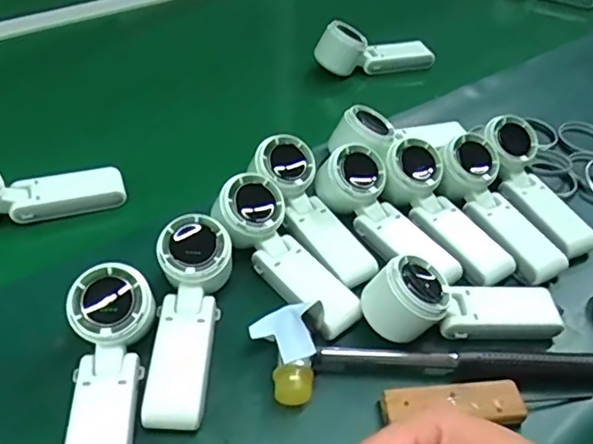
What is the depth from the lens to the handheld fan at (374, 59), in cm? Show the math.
Edge pixels: (319, 40), (430, 67)
Physical span across the view ≈ 15.3 cm
Span in pixels = √((430 − 319)² + (67 − 40)²) = 114 px
Focal length ≈ 570 px
Distance from the camera = focal length × physical span ÷ span in pixels = 570 × 15.3 ÷ 114 = 76.5 cm
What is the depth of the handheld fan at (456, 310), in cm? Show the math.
Edge pixels: (360, 301), (551, 296)
Physical span across the view ≈ 15.8 cm
Span in pixels = √((551 − 360)² + (301 − 296)²) = 191 px
Distance from the camera = focal length × physical span ÷ span in pixels = 570 × 15.8 ÷ 191 = 47.2 cm
